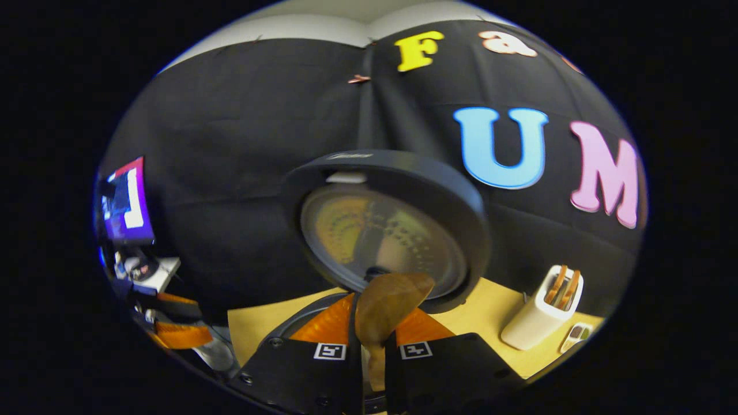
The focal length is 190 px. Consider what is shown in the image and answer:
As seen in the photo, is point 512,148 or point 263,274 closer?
point 512,148

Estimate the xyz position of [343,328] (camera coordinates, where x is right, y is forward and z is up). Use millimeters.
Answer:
(-16, 89, -79)

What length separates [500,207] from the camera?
1.836 feet

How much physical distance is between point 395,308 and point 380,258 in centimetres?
14.6

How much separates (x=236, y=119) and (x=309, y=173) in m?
0.793

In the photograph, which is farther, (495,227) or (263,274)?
(263,274)

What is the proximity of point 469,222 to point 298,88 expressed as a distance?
98.8 cm

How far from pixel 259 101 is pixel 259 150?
11.31 inches

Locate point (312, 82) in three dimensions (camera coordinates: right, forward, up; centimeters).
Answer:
(-29.7, 68.6, 76.5)

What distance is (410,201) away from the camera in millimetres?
126

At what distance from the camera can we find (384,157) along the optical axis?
0.130 metres

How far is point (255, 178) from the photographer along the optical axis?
67.7cm

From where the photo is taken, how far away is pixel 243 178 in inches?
25.29

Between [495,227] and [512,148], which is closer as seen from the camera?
[512,148]

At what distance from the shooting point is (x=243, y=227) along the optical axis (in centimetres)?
66.1

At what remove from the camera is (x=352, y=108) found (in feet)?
2.811

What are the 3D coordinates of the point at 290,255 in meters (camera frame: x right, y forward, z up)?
(-0.388, 0.815, -0.236)

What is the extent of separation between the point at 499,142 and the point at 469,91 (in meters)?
0.278

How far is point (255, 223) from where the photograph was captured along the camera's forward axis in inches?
27.32

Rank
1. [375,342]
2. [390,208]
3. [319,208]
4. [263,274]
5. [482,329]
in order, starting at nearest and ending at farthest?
[375,342]
[390,208]
[319,208]
[482,329]
[263,274]

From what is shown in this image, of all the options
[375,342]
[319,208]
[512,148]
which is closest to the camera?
[375,342]

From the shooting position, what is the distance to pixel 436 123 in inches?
27.03

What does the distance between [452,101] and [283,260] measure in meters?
1.126
